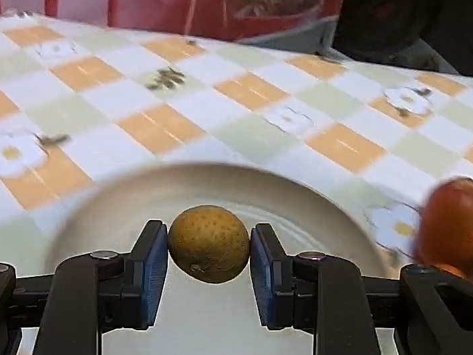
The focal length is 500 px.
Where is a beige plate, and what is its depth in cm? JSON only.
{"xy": [206, 329], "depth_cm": 25.5}
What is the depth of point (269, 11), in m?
1.239
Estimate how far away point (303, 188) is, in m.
0.326
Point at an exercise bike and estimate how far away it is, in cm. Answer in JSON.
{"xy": [395, 6], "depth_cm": 141.4}
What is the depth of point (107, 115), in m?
0.418
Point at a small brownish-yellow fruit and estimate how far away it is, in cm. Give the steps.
Location: (206, 238)
Endpoints: (209, 205), (209, 282)
Size in pixels = 282 - 205 = 77 px
Real size ~ 2.4 cm
Depth = focal length * real size / size in pixels = 500 * 2.4 / 77 = 15.6 cm
